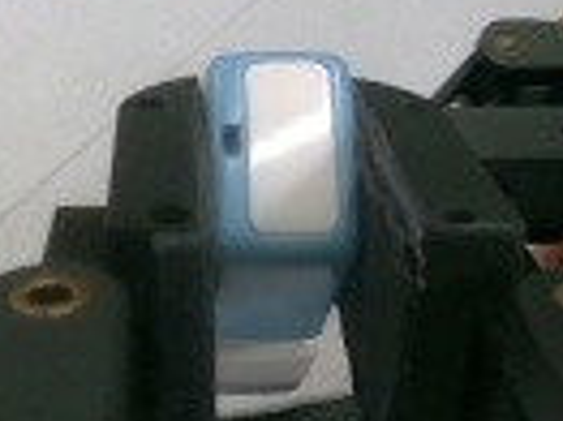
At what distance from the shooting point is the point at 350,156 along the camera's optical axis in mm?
105

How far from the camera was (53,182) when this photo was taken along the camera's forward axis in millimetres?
239

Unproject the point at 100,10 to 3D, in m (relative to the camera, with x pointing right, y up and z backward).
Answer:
(-0.056, 0.062, -0.288)

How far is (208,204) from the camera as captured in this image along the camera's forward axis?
0.299 ft

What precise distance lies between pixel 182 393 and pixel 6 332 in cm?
2.1

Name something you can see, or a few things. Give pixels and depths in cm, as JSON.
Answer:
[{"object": "small blue-and-white plastic block", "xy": [277, 191], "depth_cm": 10.2}]

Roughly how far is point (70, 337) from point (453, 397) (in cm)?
3.9

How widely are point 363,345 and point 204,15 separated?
22.3 centimetres

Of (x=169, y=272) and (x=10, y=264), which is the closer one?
(x=169, y=272)

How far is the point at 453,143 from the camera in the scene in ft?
0.333

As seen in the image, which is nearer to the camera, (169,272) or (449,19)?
(169,272)

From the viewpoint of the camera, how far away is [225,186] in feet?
0.336

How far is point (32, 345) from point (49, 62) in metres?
0.207

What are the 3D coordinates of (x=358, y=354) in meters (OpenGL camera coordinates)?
(0.008, -0.016, -0.102)

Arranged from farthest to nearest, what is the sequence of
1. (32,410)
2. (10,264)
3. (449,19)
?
(449,19) > (10,264) > (32,410)

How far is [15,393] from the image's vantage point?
0.066m

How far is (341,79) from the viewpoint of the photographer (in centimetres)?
10.9

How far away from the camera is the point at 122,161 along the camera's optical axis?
97mm
